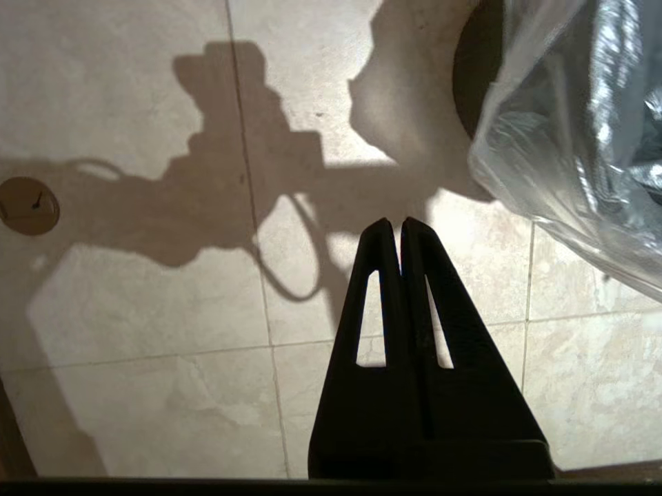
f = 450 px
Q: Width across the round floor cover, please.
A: 6.0 cm
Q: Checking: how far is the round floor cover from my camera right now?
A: 44.5 cm
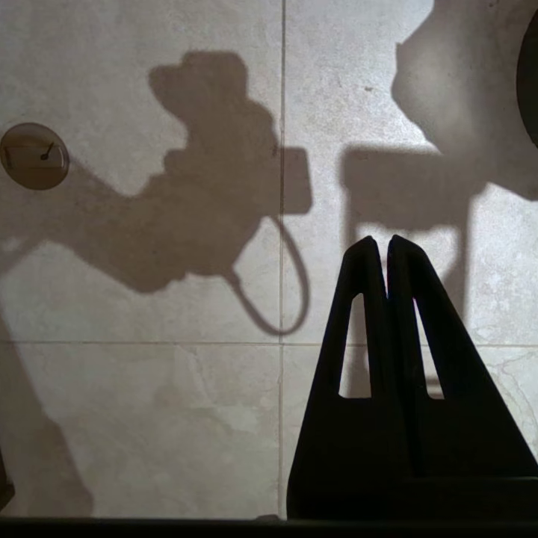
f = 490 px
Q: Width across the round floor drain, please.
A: 5.9 cm
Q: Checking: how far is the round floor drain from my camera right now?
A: 43.4 cm
